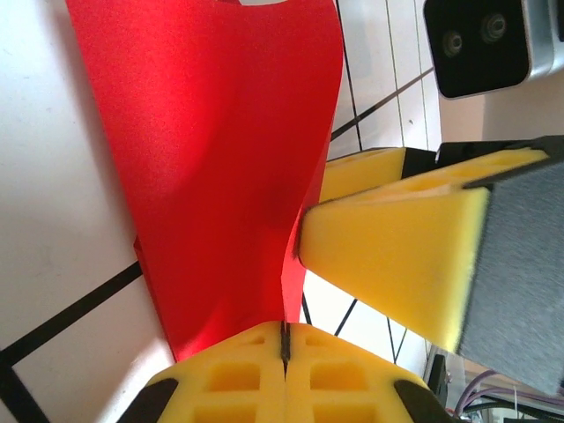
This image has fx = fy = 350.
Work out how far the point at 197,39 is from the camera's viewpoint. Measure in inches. 3.9 in
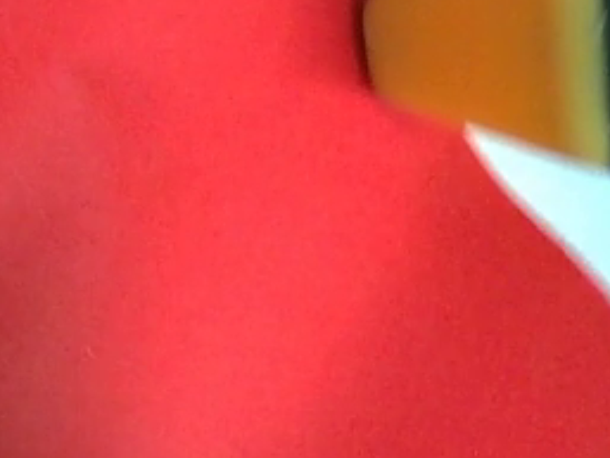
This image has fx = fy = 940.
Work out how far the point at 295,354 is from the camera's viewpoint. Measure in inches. 5.0 in
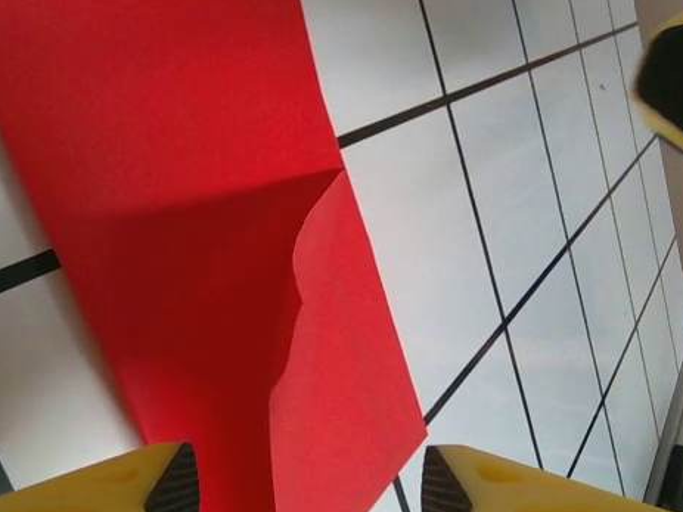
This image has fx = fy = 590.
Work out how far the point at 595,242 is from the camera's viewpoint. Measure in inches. 14.7 in
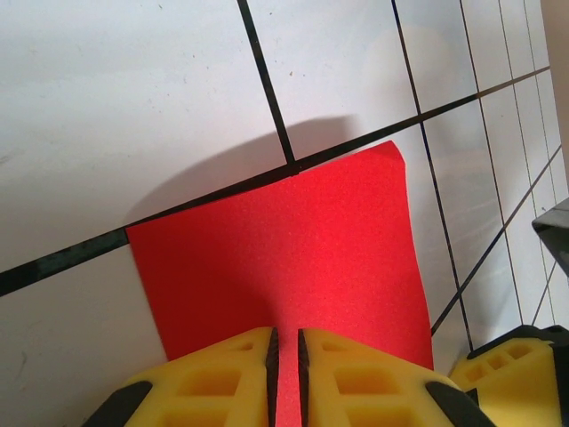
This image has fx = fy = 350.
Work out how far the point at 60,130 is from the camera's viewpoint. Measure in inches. 2.8 in
